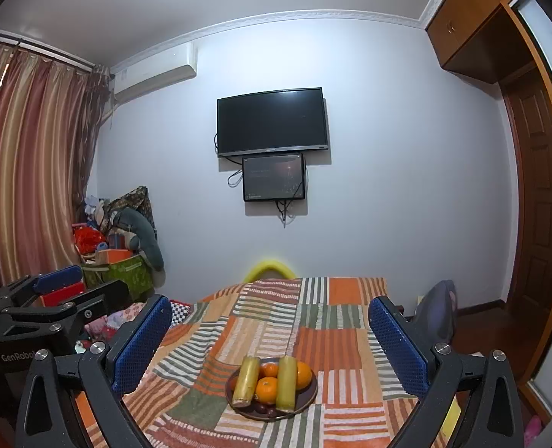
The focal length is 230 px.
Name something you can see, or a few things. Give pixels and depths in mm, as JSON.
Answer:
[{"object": "dark round plate", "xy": [310, 397], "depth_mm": 357}]

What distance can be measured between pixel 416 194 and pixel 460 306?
3.401ft

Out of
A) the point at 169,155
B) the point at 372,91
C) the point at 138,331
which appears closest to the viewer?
the point at 138,331

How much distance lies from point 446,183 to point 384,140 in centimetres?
56.1

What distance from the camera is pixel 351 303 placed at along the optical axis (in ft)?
2.417

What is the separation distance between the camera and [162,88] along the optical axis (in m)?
1.572

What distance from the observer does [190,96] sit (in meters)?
1.545

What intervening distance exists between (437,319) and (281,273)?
110.0 centimetres

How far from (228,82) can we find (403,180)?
141.7 cm

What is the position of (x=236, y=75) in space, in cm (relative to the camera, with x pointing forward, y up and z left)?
(147.8, 110.4, 28.2)

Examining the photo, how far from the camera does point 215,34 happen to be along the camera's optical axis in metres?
1.455

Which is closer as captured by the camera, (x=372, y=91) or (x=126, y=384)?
(x=126, y=384)

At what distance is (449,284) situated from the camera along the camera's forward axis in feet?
3.904

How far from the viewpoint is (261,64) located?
1443 millimetres

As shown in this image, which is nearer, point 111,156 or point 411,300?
point 411,300

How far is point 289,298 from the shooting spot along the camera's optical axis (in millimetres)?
777

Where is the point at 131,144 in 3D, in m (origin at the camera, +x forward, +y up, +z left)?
(1.661, 0.701, 1.228)

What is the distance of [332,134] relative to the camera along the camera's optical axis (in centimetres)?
143.3
